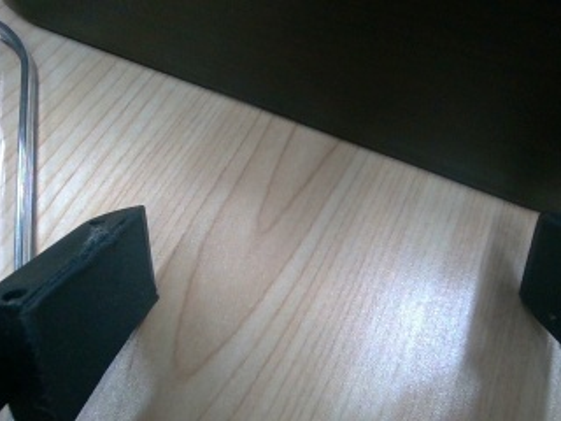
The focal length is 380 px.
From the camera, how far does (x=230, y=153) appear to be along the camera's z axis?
113 millimetres

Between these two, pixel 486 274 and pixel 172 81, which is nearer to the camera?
pixel 486 274

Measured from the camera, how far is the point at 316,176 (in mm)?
108

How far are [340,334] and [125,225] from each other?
5.4cm

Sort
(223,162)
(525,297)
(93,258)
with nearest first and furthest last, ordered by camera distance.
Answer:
(93,258) → (525,297) → (223,162)

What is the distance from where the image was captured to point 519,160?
0.285ft

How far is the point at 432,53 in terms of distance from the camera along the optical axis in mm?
75

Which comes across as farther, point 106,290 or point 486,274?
point 486,274

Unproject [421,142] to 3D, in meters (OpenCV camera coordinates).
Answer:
(0.037, -0.018, 0.097)

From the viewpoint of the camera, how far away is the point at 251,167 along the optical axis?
0.110m

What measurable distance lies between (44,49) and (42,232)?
0.069 m

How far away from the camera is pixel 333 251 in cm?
9.8

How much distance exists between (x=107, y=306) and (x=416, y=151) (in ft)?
0.268

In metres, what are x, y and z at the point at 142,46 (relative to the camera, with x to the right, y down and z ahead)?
(-0.042, -0.050, 0.118)

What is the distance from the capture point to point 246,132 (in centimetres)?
11.5

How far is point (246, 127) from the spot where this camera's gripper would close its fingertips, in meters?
0.042

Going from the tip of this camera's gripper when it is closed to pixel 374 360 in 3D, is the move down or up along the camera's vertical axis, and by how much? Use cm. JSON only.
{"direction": "down", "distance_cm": 2.7}

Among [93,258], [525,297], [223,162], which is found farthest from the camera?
[223,162]

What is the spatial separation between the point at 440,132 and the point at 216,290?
68 mm

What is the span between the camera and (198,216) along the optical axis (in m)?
0.104

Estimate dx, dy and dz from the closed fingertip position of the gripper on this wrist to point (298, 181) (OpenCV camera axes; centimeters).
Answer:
(-1.1, -1.6, -0.5)

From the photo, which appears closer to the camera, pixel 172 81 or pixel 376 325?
pixel 376 325

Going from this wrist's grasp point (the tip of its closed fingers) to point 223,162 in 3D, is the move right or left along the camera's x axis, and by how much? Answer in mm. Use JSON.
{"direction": "left", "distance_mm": 32}

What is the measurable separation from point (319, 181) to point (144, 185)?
4.9cm

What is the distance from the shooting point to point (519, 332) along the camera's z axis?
0.088m

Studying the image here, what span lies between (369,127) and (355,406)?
6.9 centimetres

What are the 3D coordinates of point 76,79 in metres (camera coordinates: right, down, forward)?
(-0.067, -0.043, 0.127)
